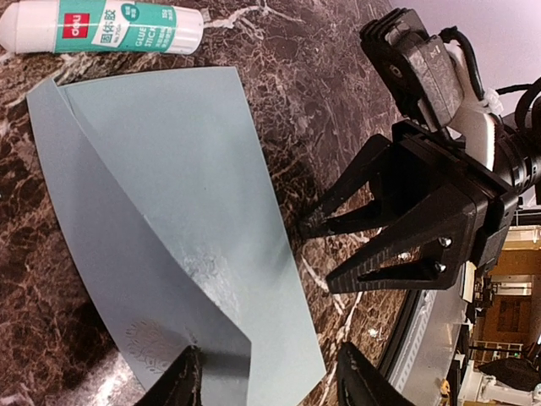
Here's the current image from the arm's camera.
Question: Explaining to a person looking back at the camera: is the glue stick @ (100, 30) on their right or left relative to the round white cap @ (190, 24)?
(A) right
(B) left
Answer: A

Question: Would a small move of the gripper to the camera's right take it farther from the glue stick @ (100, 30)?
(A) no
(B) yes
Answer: B

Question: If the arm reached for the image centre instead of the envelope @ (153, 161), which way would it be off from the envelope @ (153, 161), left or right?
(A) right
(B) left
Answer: A

